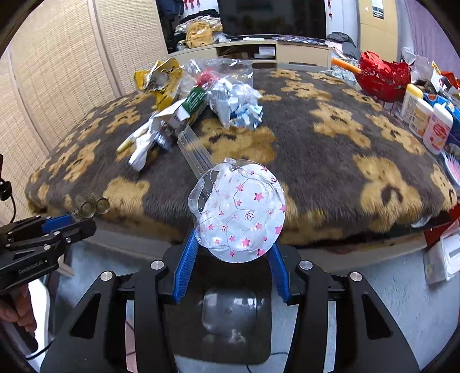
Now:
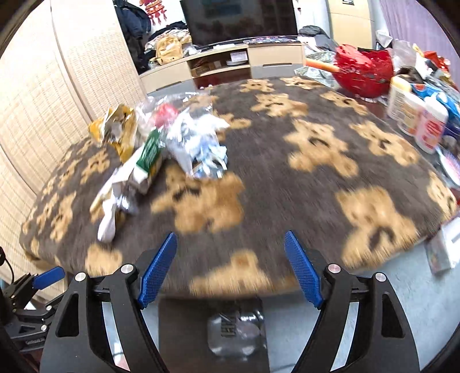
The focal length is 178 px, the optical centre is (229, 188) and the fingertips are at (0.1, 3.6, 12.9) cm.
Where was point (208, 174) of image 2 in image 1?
[245, 124]
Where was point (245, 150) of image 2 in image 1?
[276, 115]
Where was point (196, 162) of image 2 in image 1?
[234, 115]
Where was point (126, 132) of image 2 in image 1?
[170, 83]
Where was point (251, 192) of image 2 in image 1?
[282, 142]
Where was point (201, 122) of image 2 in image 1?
[240, 87]
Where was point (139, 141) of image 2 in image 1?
[180, 94]
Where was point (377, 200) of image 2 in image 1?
[387, 168]
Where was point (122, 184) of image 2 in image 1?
[160, 123]
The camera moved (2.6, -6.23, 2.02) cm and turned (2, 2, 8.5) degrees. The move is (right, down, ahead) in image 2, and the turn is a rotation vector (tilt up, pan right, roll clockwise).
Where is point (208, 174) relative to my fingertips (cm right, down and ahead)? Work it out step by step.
Match in image 1: (245, 124)
Lens distortion: too large to triangulate
Depth by eye: about 20.9 cm
Right of the camera = (x - centre x) * depth / focal length = (208 - 229) * 20.9 / 178 = -2.5 cm
Down from the camera = (y - centre y) * depth / focal length = (174 - 188) * 20.9 / 178 = -1.6 cm
From the fingertips = (right, down, depth) - fingertips = (-2.5, -1.6, 20.9) - (0.1, 3.6, 12.9) = (-2.6, -5.2, 8.0) cm
Between the fingers? no
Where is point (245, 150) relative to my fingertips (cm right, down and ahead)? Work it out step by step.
Match in image 1: (276, 115)
Lens distortion: too large to triangulate
Depth by eye: about 24.0 cm
Right of the camera = (x - centre x) * depth / focal length = (245 - 229) * 24.0 / 178 = 2.2 cm
Down from the camera = (y - centre y) * depth / focal length = (150 - 188) * 24.0 / 178 = -5.1 cm
From the fingertips = (right, down, depth) - fingertips = (2.2, -5.1, 24.0) - (0.1, 3.6, 12.9) = (2.1, -8.7, 11.1) cm
Between the fingers? no
